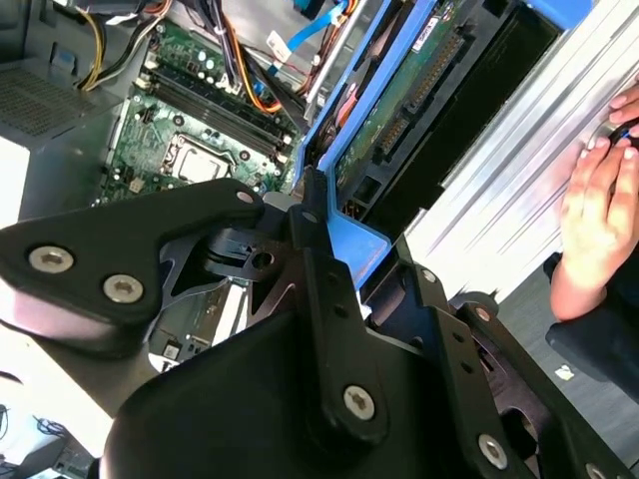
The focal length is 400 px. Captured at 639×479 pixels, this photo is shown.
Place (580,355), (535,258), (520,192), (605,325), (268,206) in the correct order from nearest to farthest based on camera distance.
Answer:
(268,206)
(520,192)
(535,258)
(605,325)
(580,355)

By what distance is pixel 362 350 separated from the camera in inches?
3.06

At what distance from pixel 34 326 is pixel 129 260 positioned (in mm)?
18

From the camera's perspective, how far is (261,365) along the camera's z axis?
7.2 cm

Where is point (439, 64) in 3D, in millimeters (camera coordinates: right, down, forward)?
(36, -51, 115)

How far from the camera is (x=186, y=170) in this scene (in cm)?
42.7

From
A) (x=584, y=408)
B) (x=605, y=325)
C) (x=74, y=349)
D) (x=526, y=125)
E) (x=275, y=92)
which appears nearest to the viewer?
(x=74, y=349)

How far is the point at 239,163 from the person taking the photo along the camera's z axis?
427 mm

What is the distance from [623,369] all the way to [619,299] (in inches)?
3.89

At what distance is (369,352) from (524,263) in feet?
1.643

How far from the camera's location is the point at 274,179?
43.4 cm

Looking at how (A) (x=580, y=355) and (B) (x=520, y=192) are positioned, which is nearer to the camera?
(B) (x=520, y=192)

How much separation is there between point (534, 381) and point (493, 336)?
0.051 ft

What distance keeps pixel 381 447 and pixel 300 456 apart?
15mm

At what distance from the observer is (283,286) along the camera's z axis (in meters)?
0.100

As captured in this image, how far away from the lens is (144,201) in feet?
0.296

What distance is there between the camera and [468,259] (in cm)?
50.7

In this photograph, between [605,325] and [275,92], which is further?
[605,325]

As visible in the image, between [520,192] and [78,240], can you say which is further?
[520,192]

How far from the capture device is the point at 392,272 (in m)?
0.133

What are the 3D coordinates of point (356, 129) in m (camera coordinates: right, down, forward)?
(0.015, -0.041, 0.150)

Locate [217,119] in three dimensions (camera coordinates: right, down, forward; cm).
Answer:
(-10.1, -11.7, 39.6)

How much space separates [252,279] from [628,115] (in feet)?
1.463
